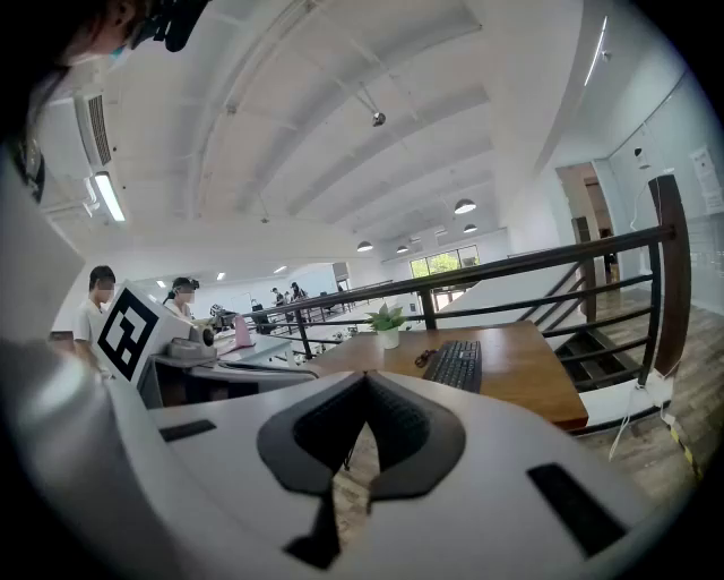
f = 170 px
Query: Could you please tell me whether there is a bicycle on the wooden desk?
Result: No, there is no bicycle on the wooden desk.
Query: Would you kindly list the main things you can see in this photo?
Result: I can see a potted plant, a black keyboard, a wooden desk, a dark railing, a black-and-white square marker, hanging lamps and several people.
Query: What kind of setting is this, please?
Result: A bright, open indoor workspace
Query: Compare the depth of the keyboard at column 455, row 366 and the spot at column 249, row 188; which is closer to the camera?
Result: The keyboard at column 455, row 366
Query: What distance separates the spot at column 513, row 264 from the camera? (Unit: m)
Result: 0.66 m
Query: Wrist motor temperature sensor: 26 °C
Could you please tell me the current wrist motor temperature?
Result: The wrist motor temperature is 26 °C.
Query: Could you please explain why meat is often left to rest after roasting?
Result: Resting lets the juices settle back through the meat, so less is lost when it is sliced.
